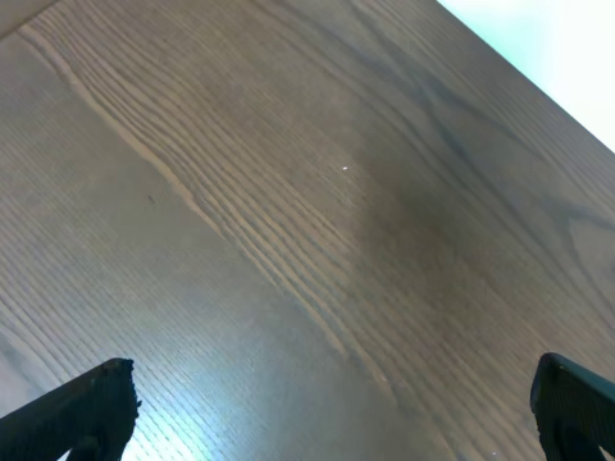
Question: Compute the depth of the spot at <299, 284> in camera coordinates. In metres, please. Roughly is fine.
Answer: approx. 0.39 metres

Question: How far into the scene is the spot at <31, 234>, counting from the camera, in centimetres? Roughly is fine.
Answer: approx. 38 centimetres

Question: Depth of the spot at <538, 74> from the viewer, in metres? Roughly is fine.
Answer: approx. 0.44 metres

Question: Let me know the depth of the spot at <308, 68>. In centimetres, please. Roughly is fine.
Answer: approx. 44 centimetres

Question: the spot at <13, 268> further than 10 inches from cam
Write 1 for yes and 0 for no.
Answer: 1

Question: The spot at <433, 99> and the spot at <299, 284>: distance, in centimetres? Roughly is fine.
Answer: approx. 25 centimetres

